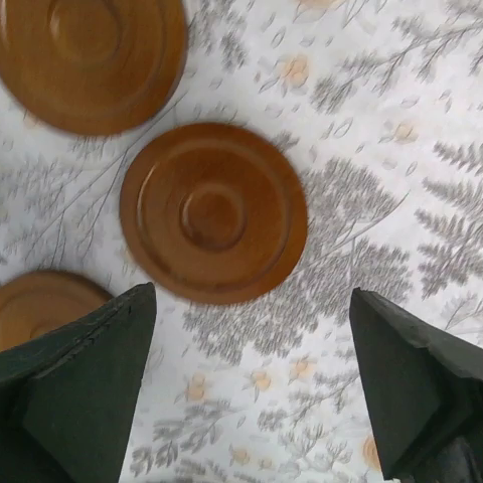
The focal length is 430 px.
How far must the jaws travel forward to reach the level of the brown coaster at (213, 208)?
Options: 40.8 centimetres | 9.4 centimetres | 19.6 centimetres | 4.5 centimetres

9.4 centimetres

How far past the fingertips, in the pointing direction, is the round dark-brown wooden coaster at (86, 54)?
Options: 14.2 centimetres | 55.1 centimetres | 28.0 centimetres

14.2 centimetres

Which way should I jog the tool to line it up with the round dark-brown wooden coaster at (86, 54), left or right?
Options: left | right

left

Operator question: is the brown coaster at (213, 208) to the gripper's left in this view?
Options: No | Yes

Yes

